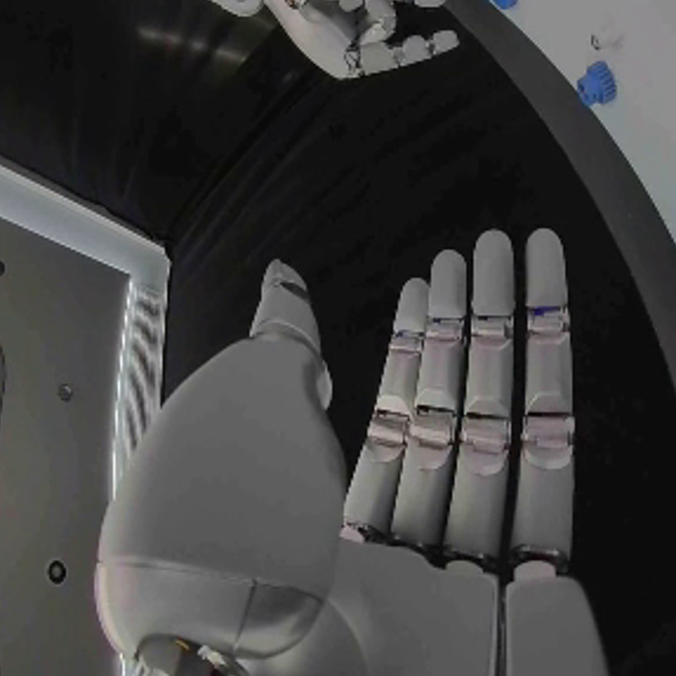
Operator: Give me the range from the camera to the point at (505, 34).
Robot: 264 mm
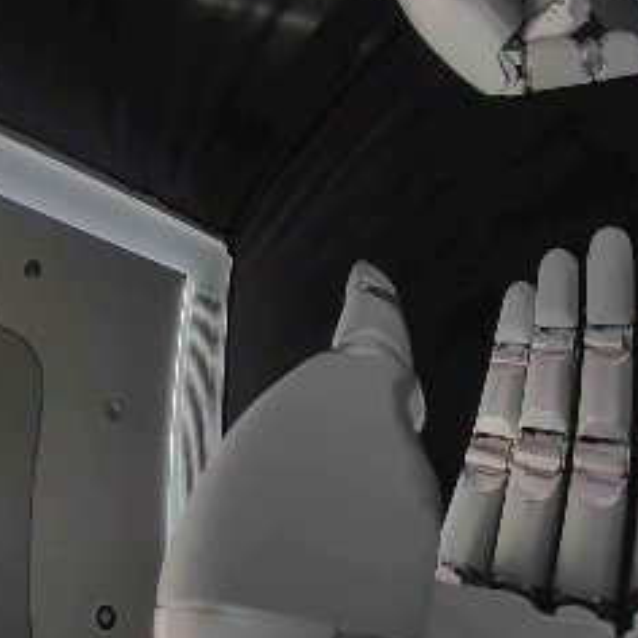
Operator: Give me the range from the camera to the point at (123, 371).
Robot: 1332 mm
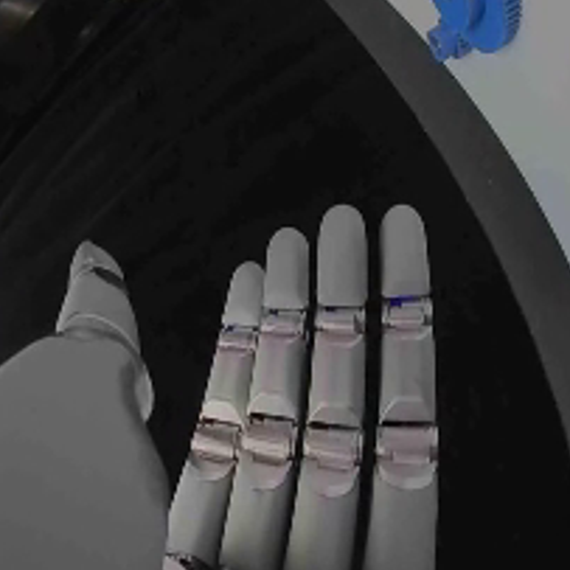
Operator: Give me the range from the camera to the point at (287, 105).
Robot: 723 mm
